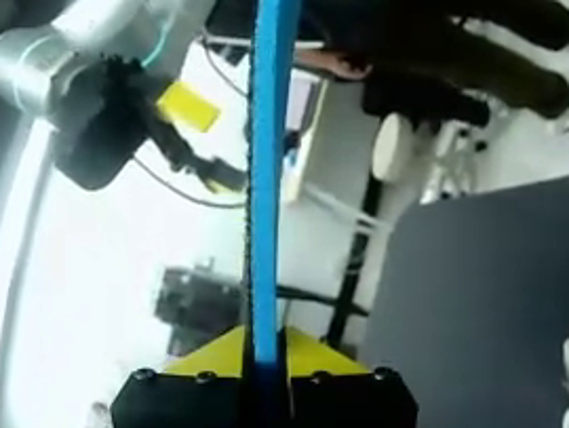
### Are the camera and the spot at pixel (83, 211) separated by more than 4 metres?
no

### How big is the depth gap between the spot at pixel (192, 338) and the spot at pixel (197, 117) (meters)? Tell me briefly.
Approximately 2.4 metres.

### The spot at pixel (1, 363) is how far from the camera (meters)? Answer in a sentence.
It's roughly 2.9 metres from the lens.

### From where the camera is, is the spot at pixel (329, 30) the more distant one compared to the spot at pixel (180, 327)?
no

